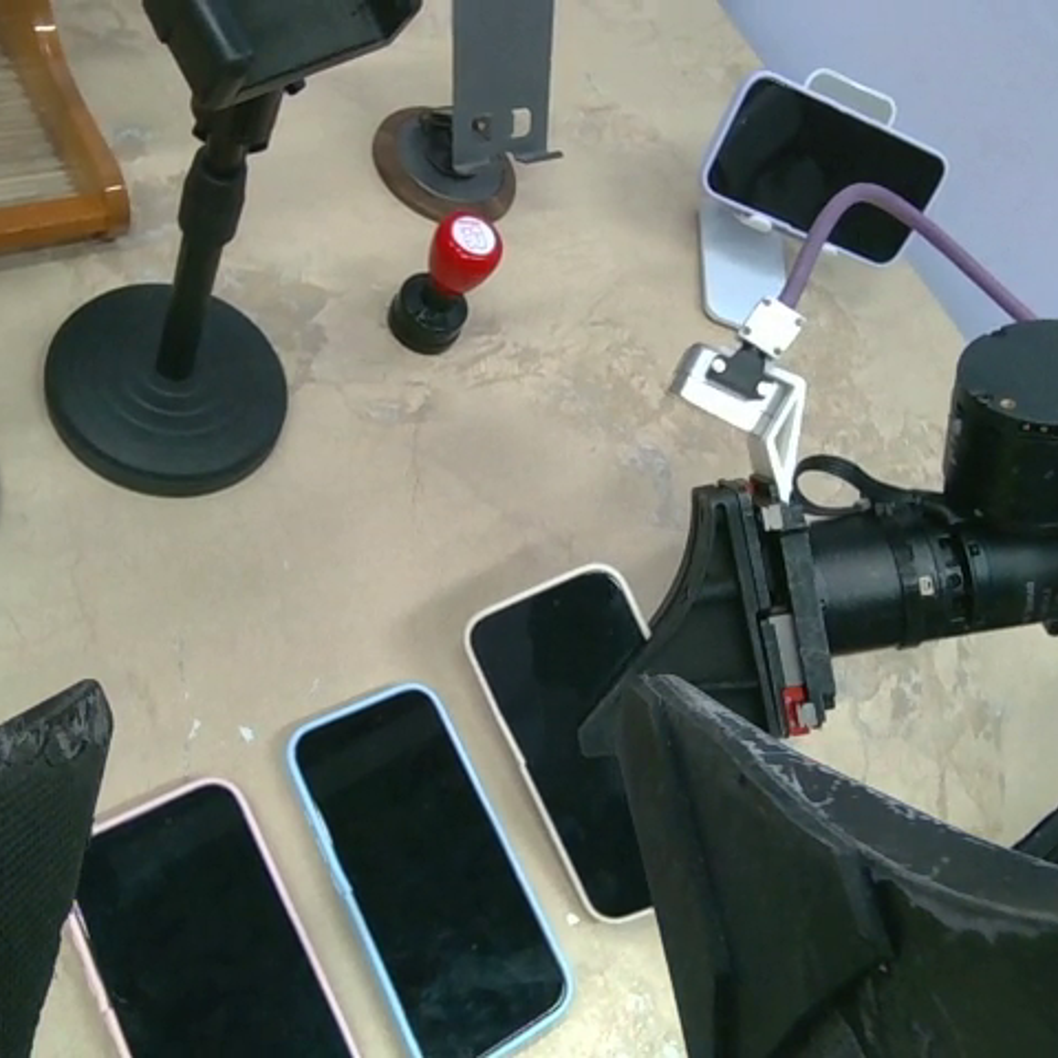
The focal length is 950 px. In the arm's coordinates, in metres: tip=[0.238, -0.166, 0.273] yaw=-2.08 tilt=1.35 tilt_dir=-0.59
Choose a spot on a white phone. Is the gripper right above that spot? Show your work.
White phone: at (552, 640)
Where the gripper would land: (189, 908)
Error right in the picture ≈ 0.158 m
Error up in the picture ≈ 0.131 m
Picture right, in the arm's axes = (cos(yaw), sin(yaw)) = (cos(-2.08), sin(-2.08)) = (-0.487, -0.873)
Picture up, in the arm's axes = (-sin(yaw), cos(yaw)) = (0.873, -0.487)
Move = error right * picture right + error up * picture up = 0.158 * (-0.487, -0.873) + 0.131 * (0.873, -0.487) = (0.037, -0.202) m
Goal = tip + move = (0.238, -0.166) + (0.037, -0.202) = (0.275, -0.368) m
Distance to move = sqrt(0.037^2 + (-0.202)^2) = 0.205 m
Lined up (within 0.02 m)? 0.205 >= 0.02, so no
